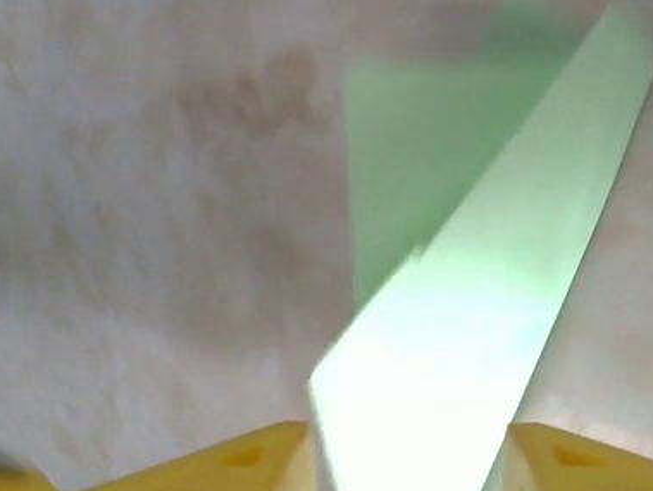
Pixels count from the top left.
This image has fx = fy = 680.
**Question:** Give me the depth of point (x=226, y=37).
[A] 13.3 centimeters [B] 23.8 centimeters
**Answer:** B

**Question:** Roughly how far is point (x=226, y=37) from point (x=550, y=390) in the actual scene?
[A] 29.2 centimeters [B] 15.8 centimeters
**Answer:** B

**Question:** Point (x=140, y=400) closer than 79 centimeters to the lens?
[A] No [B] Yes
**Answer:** B

